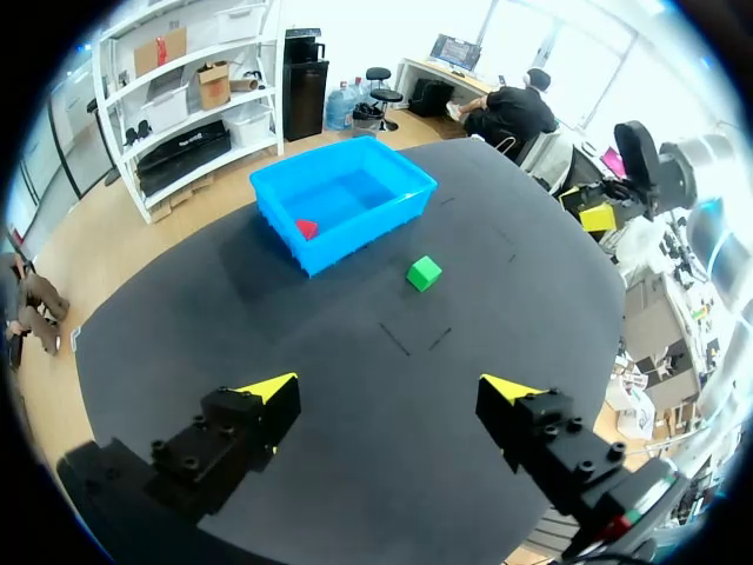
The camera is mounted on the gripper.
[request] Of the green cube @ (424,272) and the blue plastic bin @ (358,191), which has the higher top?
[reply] blue plastic bin
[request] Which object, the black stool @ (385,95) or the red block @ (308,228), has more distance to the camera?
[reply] black stool
